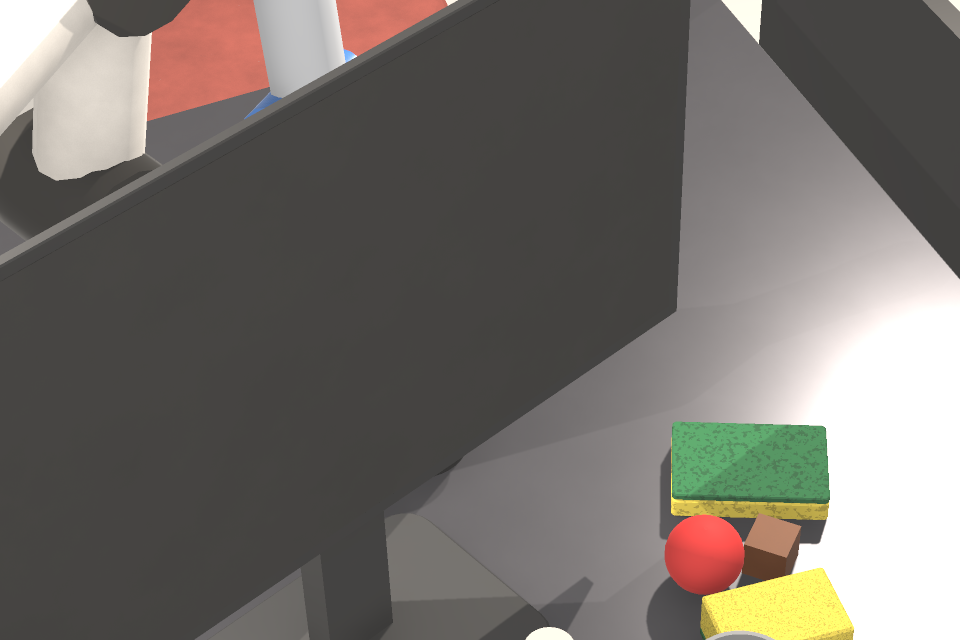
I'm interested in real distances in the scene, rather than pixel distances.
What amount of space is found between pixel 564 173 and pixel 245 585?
0.330 m

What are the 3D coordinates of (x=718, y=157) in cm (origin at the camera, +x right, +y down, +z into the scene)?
(20.6, -14.0, 201.3)

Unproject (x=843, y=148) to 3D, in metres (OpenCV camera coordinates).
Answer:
(0.314, -0.148, 2.018)

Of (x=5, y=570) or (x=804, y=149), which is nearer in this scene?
(x=5, y=570)

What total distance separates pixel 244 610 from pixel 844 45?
84.0 centimetres

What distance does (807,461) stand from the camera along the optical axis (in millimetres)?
1724

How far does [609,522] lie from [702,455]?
0.281ft

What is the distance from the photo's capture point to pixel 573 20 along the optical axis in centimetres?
140.7

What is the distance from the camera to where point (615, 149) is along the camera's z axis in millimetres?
1510

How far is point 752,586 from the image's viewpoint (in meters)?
1.621

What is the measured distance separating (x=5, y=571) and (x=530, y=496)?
52.8 cm

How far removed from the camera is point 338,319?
4.592 ft

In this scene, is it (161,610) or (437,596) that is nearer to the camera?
(161,610)

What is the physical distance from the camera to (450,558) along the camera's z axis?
1.685m

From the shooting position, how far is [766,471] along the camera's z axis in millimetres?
1718

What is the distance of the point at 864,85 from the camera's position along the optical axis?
2.142m

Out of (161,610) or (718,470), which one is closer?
(161,610)
